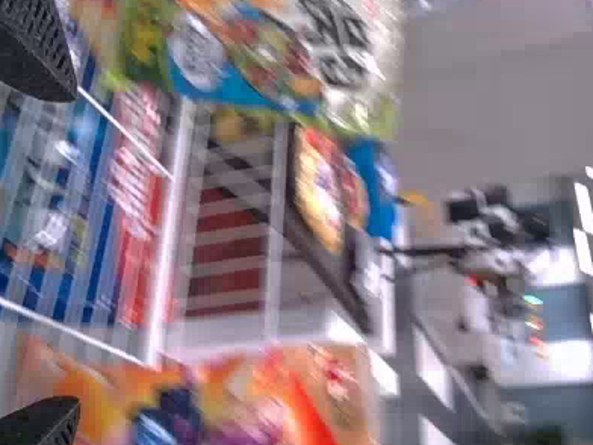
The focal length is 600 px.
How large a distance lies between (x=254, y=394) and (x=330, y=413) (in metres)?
0.04

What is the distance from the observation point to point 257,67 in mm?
447

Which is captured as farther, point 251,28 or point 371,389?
point 251,28

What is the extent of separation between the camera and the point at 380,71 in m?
0.48

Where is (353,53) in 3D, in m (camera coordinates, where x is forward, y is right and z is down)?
(0.473, 0.045, -0.133)

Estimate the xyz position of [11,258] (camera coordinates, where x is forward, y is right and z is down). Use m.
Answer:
(0.416, -0.197, 0.025)

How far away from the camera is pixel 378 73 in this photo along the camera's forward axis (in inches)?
18.96

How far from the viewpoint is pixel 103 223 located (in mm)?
450

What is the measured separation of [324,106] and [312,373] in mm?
213

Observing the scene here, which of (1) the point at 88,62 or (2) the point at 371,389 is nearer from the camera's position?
(2) the point at 371,389

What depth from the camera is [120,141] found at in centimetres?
47.0

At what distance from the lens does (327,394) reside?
329mm

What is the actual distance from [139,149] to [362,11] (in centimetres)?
21.6

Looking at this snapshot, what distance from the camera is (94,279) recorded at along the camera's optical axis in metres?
0.44

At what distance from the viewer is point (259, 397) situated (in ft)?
1.04

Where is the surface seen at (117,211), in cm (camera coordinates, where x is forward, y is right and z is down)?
(46.0, -13.7, -0.8)

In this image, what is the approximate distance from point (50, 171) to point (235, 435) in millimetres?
248

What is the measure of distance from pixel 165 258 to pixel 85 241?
0.203 feet

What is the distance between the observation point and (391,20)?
510 mm

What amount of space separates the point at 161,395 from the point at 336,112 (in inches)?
9.92
